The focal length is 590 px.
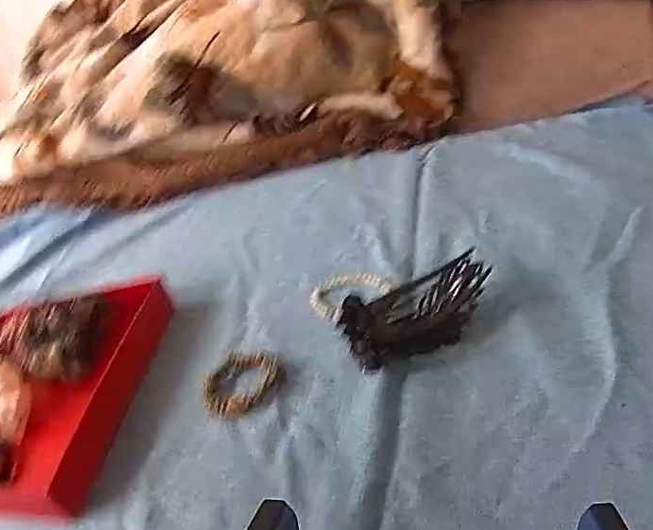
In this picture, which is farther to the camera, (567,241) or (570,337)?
(567,241)

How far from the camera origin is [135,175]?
770 millimetres

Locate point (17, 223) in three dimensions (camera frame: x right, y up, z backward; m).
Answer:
(-0.487, 0.082, -0.823)

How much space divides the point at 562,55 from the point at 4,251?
0.82 metres

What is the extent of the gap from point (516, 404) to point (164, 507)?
0.23m

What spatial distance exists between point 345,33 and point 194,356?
1.305 feet

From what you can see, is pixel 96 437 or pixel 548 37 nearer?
pixel 96 437

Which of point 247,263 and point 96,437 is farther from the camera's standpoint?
point 247,263

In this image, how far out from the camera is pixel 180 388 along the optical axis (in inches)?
17.15

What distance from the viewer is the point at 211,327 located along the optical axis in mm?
490

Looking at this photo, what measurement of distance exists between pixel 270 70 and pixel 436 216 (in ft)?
0.91

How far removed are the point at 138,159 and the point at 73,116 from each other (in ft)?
0.40

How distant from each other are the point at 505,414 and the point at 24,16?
3.904 feet

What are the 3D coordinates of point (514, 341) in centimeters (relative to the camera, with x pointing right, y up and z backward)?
(12.2, -4.9, -36.3)

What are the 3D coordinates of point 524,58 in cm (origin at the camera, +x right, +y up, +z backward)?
(22.4, 25.5, -63.9)

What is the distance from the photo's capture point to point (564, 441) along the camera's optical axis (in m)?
0.29

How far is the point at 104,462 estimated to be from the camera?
1.283 feet

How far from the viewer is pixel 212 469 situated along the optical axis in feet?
1.16

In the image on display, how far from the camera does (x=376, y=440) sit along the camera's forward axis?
333 mm

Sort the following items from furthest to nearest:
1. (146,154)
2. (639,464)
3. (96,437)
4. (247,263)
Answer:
(146,154), (247,263), (96,437), (639,464)

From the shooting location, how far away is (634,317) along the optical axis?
34.3cm

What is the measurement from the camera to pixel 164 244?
65.6 cm

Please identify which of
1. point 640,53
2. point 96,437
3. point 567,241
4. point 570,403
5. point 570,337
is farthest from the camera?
point 640,53
